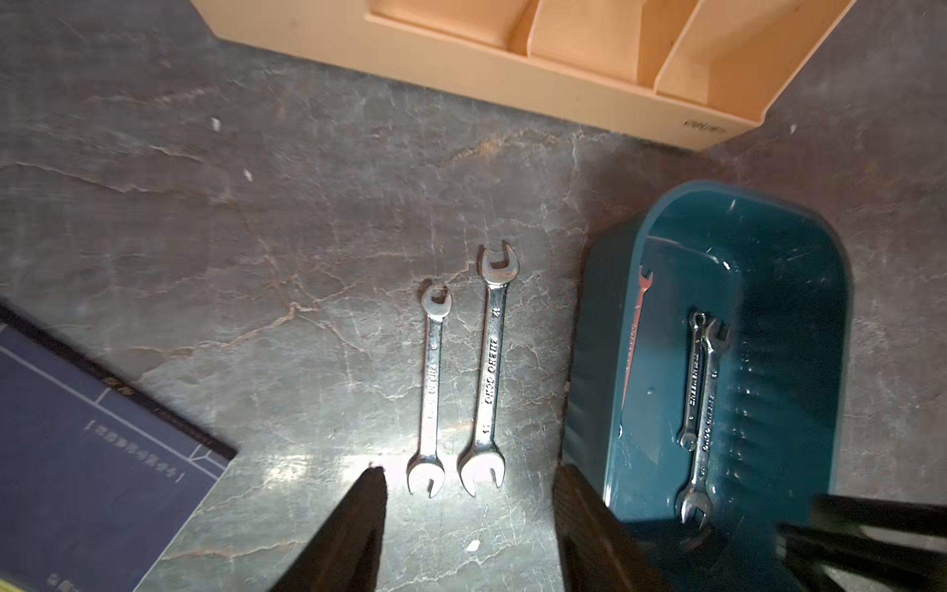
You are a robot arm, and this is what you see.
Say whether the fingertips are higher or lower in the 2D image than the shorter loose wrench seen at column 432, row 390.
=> lower
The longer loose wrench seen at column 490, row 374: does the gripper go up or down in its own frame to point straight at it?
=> down
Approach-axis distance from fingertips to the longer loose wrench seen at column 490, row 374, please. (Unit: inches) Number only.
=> 4.2
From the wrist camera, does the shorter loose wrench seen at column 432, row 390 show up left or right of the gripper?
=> left
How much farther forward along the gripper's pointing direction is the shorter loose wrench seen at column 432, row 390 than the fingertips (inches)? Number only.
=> 3.8
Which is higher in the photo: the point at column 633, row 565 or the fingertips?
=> the fingertips
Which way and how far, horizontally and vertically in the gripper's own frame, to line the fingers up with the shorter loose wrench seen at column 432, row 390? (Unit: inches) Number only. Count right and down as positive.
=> (-0.9, 2.2)
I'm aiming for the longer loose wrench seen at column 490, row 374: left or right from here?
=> right
